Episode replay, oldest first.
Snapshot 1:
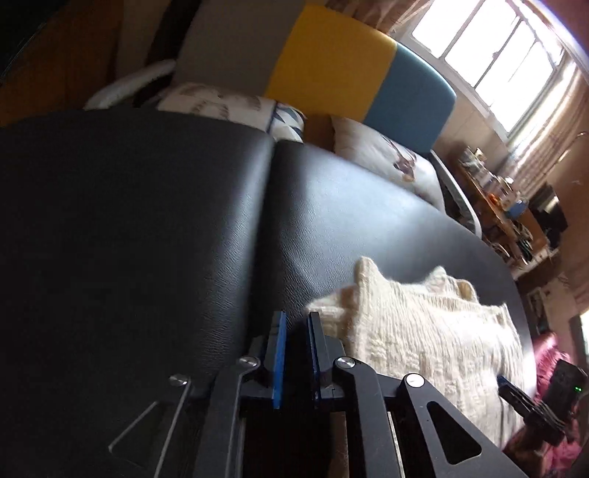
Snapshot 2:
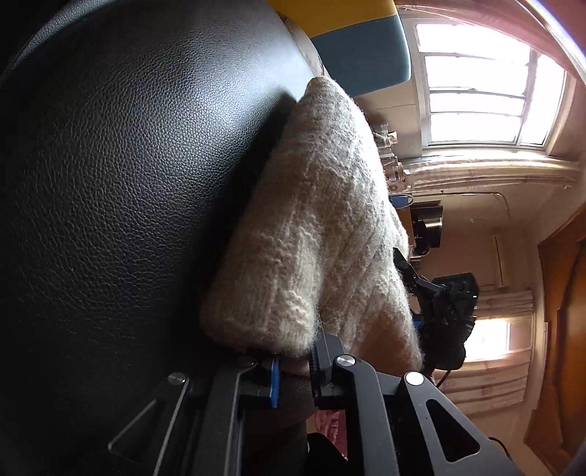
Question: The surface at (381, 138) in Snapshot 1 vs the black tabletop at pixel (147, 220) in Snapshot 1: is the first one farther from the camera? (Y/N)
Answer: Y.

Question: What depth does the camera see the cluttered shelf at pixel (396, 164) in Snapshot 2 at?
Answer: Somewhere near 1254 mm.

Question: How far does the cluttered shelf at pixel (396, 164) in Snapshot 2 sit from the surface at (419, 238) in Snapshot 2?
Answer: Somewhere around 1474 mm.

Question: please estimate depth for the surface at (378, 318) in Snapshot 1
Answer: Roughly 147 mm from the viewpoint.

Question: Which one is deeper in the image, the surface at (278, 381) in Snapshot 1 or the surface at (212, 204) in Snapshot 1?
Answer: That's the surface at (212, 204) in Snapshot 1.

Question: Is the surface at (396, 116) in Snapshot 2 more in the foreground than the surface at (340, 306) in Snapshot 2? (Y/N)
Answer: N.

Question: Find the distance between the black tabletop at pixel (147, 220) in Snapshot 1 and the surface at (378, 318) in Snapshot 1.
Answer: It's about 210 mm.

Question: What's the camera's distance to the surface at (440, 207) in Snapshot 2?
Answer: Around 2089 mm.

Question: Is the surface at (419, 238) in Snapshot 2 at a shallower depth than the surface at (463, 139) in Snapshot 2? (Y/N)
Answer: N.

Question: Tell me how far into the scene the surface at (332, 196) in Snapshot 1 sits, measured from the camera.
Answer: It's 283 mm away.

